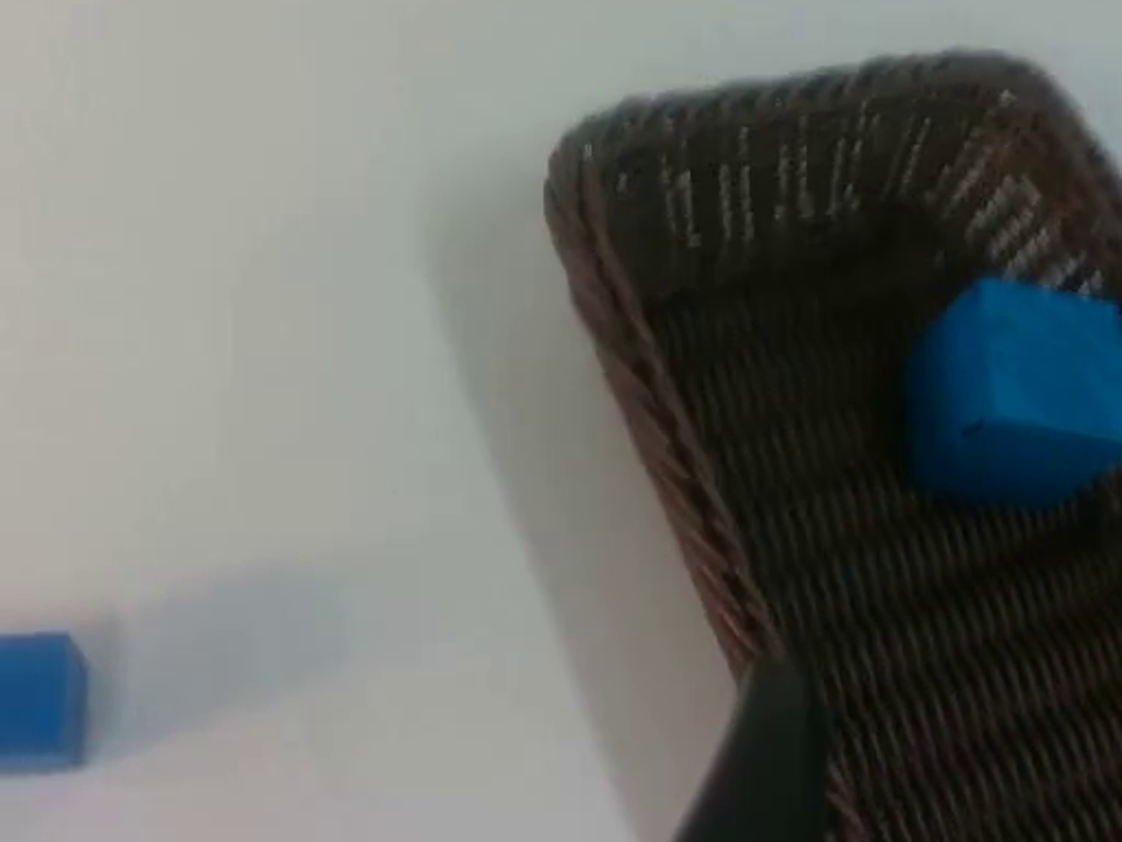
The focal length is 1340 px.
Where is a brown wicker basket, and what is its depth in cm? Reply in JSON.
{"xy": [660, 400], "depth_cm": 35.6}
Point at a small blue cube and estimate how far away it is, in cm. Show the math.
Location: (40, 700)
Edge pixels: (44, 632), (44, 770)
Apparent span = 770 - 632 = 138 px
Actual span ~ 3.4 cm
Distance = focal length * actual span / apparent span = 1340 * 3.4 / 138 = 33.0 cm
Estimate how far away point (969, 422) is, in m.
0.399
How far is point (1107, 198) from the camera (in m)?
0.443
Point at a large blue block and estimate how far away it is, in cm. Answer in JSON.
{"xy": [1020, 389], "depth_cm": 39.5}
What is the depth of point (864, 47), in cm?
54.3
